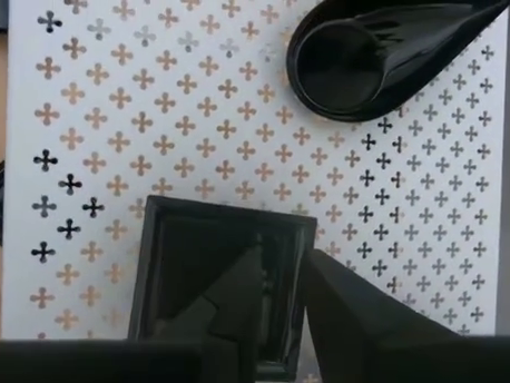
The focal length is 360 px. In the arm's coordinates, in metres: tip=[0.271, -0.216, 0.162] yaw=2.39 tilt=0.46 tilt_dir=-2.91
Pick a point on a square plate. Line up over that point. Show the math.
Square plate: pixel (199, 234)
Where the gripper would land: (268, 256)
Offset right in the image ≈ -0.023 m
Offset up in the image ≈ 0.007 m
Image right, in the arm's axes = (cos(yaw), sin(yaw)) = (cos(2.39), sin(2.39)) = (-0.731, 0.683)
Image up, in the arm's axes = (-sin(yaw), cos(yaw)) = (-0.683, -0.731)
Move = offset right × image right + offset up × image up = -0.023 × (-0.731, 0.683) + 0.007 × (-0.683, -0.731) = (0.012, -0.021) m
Target = tip + move = (0.271, -0.216) + (0.012, -0.021) = (0.283, -0.237) m
Distance to move = √(0.012² + (-0.021)²) = 0.024 m
Lined up before the move (within 0.02 m)? 0.024 ≥ 0.02, so no
